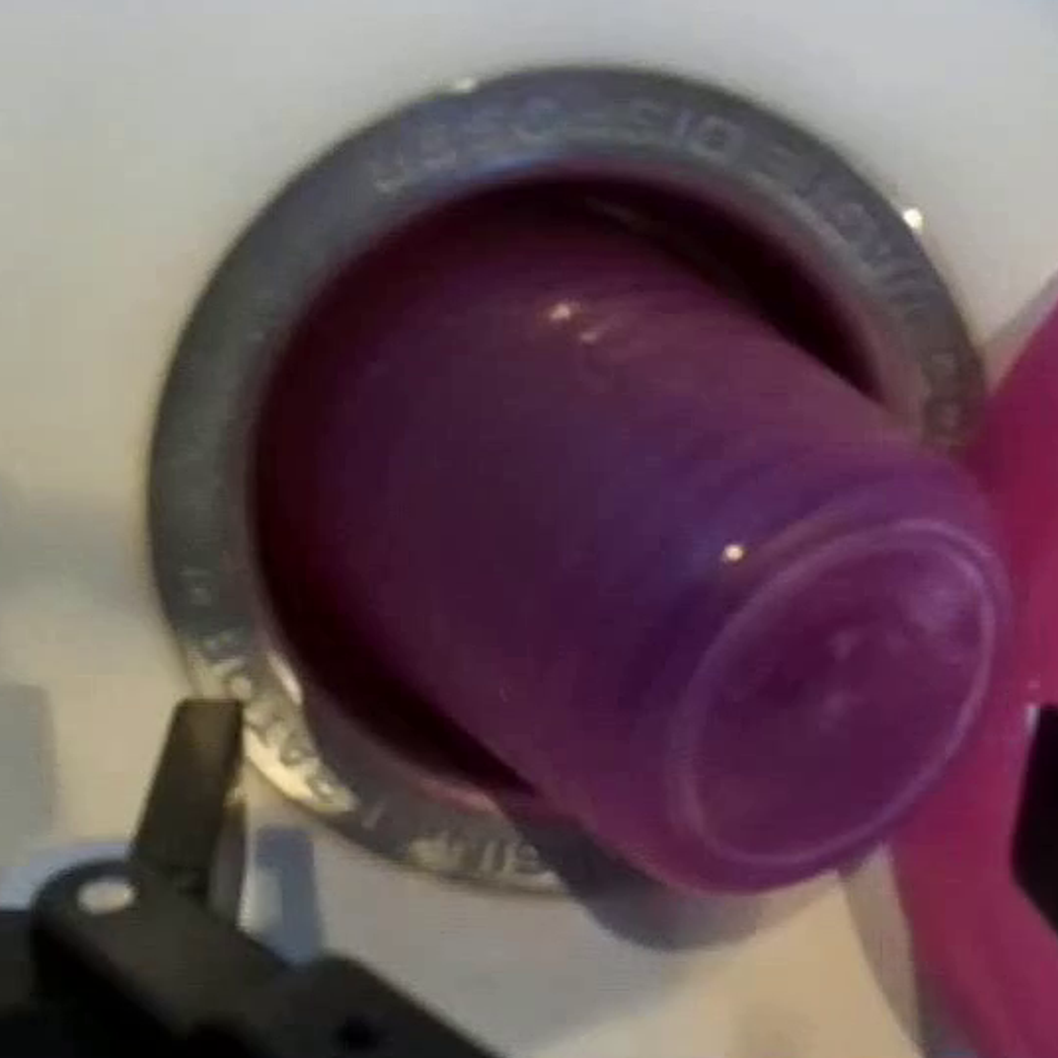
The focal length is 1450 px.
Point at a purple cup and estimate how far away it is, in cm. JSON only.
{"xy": [622, 541], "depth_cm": 16.1}
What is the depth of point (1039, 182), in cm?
18.5
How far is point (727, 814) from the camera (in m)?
0.163
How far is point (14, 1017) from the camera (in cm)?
11.1
